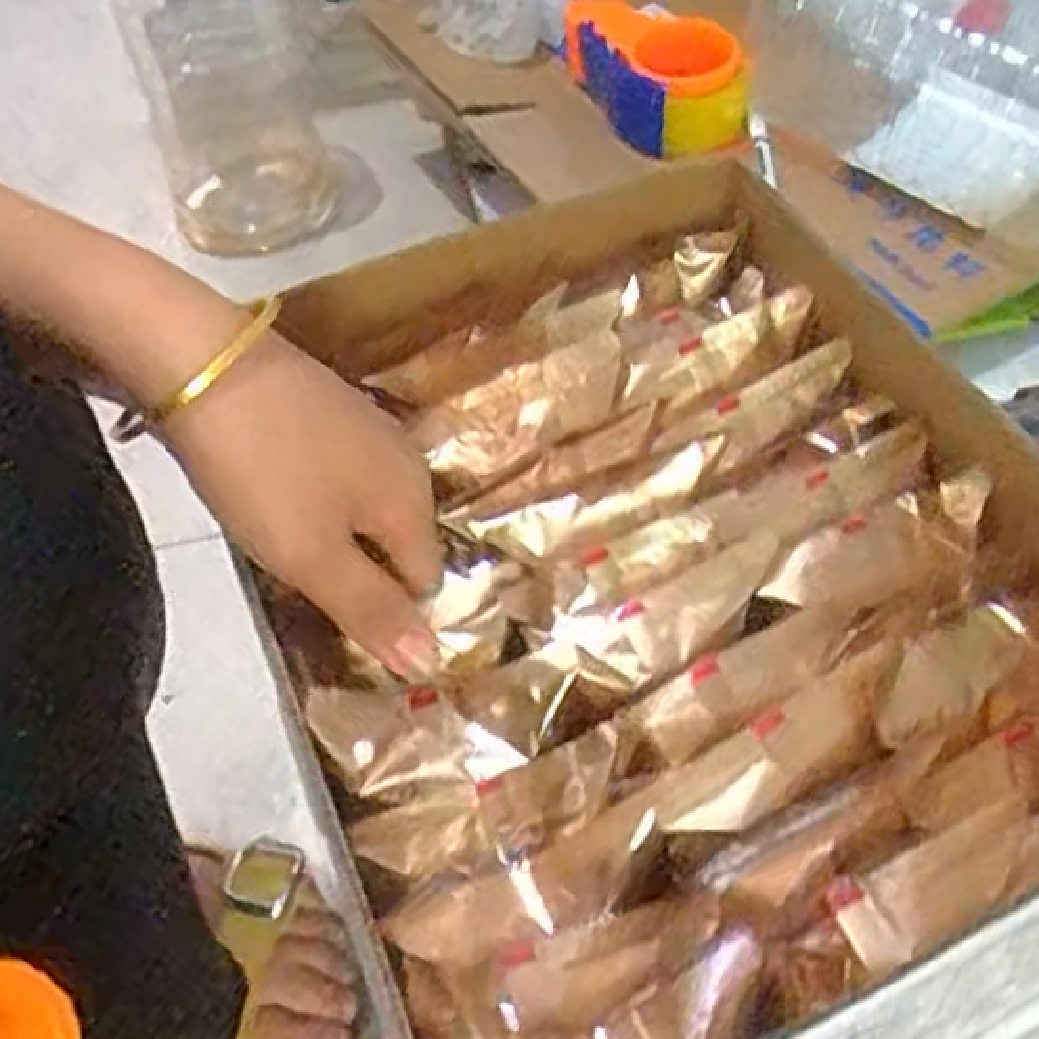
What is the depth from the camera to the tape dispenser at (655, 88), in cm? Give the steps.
Edge pixels: (569, 71), (749, 71)
Real size parallel to the image plane ≈ 14.1 cm
Apparent size = 749 − 569 = 180 px
Focal length ≈ 1180 px
Depth = focal length × real size / apparent size = 1180 × 14.1 / 180 = 92.4 cm
